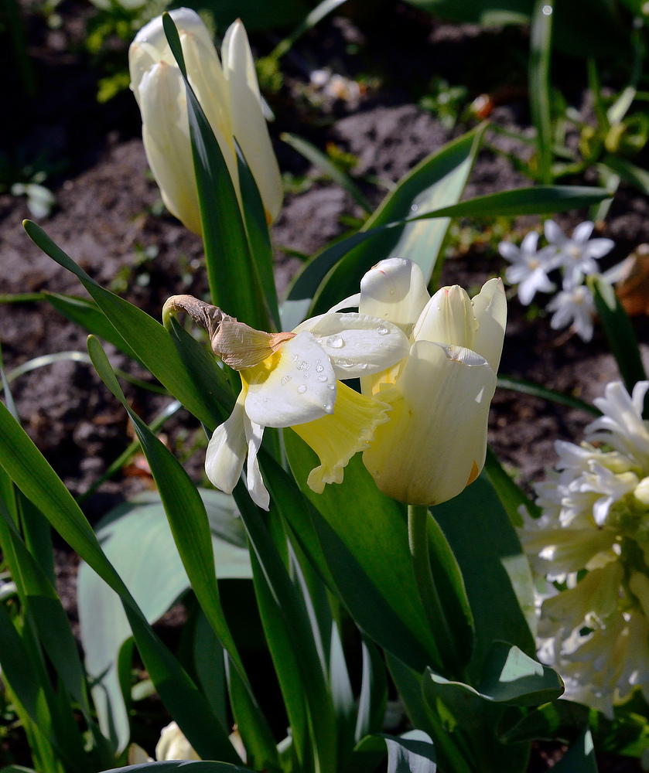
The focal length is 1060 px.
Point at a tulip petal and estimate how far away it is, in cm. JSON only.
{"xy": [251, 118], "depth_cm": 31.4}
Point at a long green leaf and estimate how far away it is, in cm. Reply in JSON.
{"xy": [218, 213], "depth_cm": 30.7}
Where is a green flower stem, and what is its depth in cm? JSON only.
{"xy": [429, 587], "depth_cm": 27.5}
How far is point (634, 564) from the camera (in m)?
0.317
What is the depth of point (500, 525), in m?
0.325
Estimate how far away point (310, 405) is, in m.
0.222
